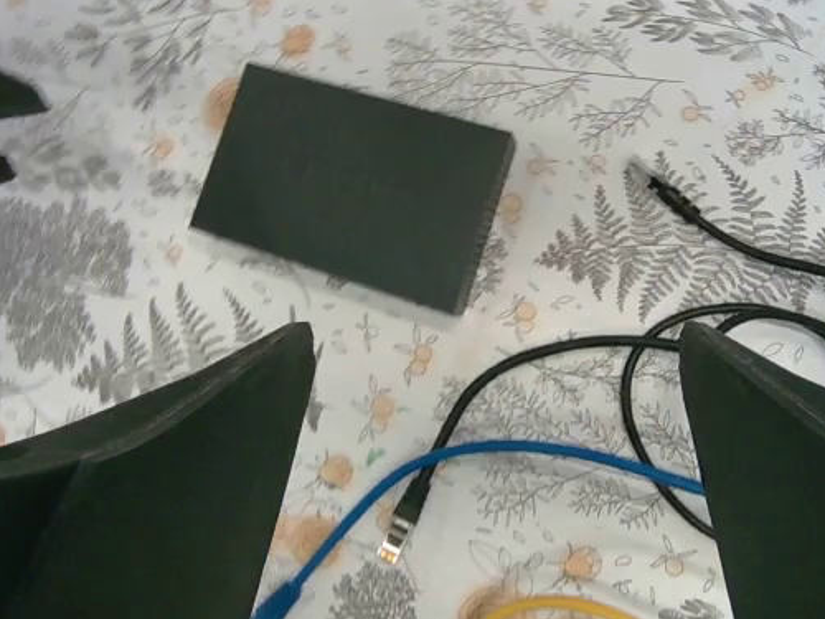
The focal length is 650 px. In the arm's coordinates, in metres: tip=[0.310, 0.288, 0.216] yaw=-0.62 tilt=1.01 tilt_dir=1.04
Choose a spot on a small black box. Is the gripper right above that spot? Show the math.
Small black box: at (370, 190)
Spot straight below the gripper: (552, 343)
Error right in the picture ≈ -0.094 m
Error up in the picture ≈ 0.080 m
Picture right, in the arm's axes = (cos(yaw), sin(yaw)) = (cos(-0.62), sin(-0.62)) = (0.814, -0.581)
Picture up, in the arm's axes = (-sin(yaw), cos(yaw)) = (0.581, 0.814)
Move = error right × picture right + error up × picture up = -0.094 × (0.814, -0.581) + 0.080 × (0.581, 0.814) = (-0.030, 0.120) m
Target = tip + move = (0.310, 0.288) + (-0.030, 0.120) = (0.280, 0.408) m
Distance to move = √((-0.030)² + 0.120²) = 0.124 m
Lined up (within 0.02 m)? 0.124 ≥ 0.02, so no
